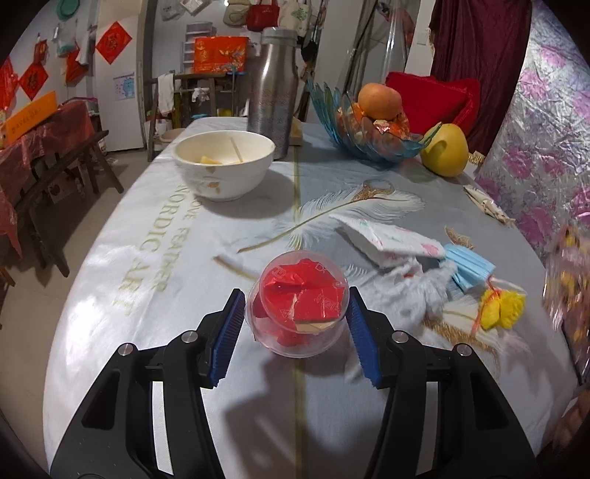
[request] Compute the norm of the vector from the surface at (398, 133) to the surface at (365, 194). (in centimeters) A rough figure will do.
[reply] 16 cm
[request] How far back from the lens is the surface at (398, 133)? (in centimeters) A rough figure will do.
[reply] 34 cm
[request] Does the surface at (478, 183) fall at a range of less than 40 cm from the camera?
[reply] no
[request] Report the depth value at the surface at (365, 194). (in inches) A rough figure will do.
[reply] 12 in
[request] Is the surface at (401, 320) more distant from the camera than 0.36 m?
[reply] no
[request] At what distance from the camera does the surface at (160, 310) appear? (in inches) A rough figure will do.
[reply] 6 in
